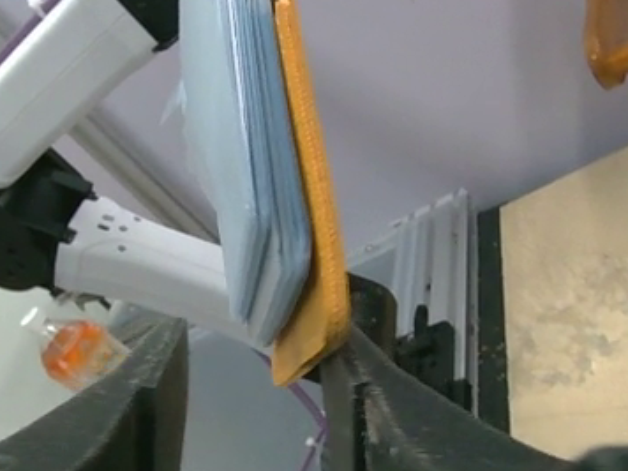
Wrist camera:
extra depth of the spot at pixel [89, 87] over the spot at pixel [306, 112] (cm) ... 28
extra depth of the spot at pixel [299, 418] over the spot at pixel [563, 390] (cm) ... 17
extra depth of the spot at pixel [11, 321] over the spot at pixel [346, 175] (cm) ... 207
the spot at pixel [57, 67] depth (from camera) (cm) ... 39
the spot at pixel [11, 321] ↔ the spot at pixel [299, 418] distance (cm) ... 254
Distance (the spot at pixel [346, 175], the spot at pixel [306, 112]) (cm) ... 69
